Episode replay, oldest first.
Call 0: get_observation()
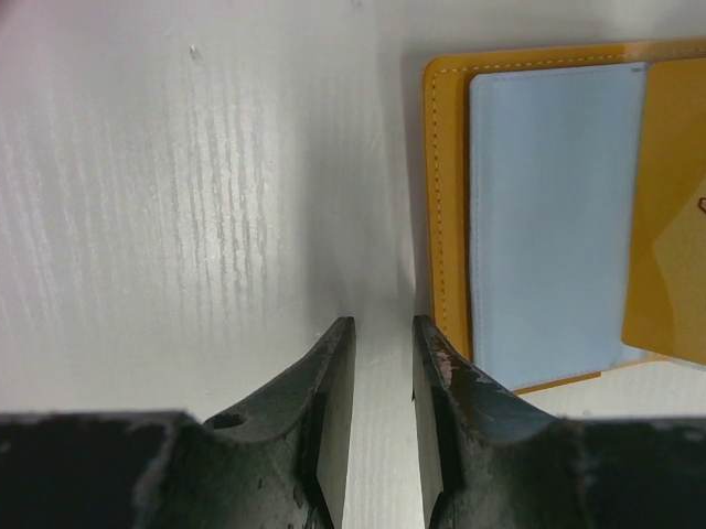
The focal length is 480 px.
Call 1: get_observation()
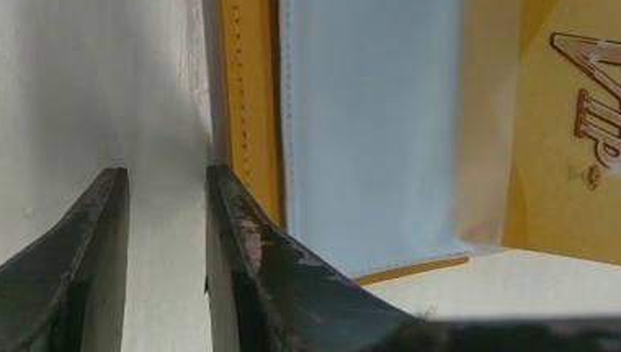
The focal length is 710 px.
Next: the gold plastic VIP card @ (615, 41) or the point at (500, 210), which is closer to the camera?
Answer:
the gold plastic VIP card @ (615, 41)
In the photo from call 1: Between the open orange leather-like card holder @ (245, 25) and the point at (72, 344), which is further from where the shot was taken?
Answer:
the open orange leather-like card holder @ (245, 25)
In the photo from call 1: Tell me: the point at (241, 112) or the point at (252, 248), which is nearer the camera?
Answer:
the point at (252, 248)
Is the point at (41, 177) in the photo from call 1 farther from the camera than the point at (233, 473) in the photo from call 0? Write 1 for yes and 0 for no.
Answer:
1
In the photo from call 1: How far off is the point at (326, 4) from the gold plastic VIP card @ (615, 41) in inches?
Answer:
~2.2 inches
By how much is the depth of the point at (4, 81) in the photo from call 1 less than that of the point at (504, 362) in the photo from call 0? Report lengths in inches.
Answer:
0.9 inches
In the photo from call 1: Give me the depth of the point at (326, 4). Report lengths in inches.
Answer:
~5.5 inches
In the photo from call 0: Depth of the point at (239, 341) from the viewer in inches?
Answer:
~6.0 inches
